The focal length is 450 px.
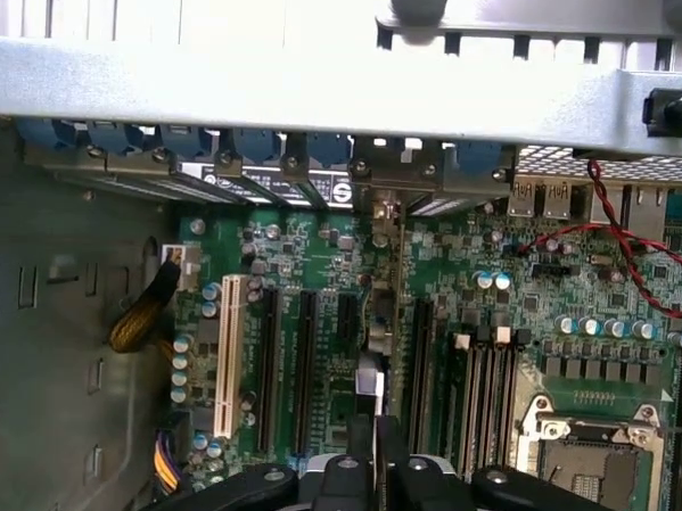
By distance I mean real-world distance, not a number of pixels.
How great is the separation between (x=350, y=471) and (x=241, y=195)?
140mm

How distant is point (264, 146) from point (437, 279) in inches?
5.78

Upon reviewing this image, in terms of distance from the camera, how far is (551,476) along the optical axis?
240 millimetres

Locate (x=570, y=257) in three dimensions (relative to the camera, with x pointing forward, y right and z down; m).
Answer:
(0.240, 0.123, 0.001)

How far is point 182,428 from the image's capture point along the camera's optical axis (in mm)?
236

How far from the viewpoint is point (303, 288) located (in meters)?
0.245

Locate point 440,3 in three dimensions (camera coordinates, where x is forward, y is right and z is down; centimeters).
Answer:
(24.5, 5.4, -13.8)

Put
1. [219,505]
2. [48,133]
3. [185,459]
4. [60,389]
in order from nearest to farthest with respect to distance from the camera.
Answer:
[219,505]
[48,133]
[60,389]
[185,459]

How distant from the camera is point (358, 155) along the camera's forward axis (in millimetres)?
134

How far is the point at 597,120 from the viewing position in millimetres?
90

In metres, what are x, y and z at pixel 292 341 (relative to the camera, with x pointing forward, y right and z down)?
(0.246, -0.027, 0.048)

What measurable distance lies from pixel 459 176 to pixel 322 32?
0.573 ft

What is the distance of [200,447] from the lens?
0.240 meters

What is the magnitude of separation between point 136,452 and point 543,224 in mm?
244

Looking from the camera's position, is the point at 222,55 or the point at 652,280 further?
the point at 652,280

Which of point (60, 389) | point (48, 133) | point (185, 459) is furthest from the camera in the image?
point (185, 459)

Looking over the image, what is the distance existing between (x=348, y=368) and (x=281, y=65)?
186 millimetres

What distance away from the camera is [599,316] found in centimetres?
24.0

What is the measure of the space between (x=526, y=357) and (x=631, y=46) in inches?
7.41

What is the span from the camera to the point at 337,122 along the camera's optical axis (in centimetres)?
9.2

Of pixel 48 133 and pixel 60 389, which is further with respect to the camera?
pixel 60 389

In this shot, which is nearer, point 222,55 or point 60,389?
point 222,55

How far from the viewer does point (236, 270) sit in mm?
247
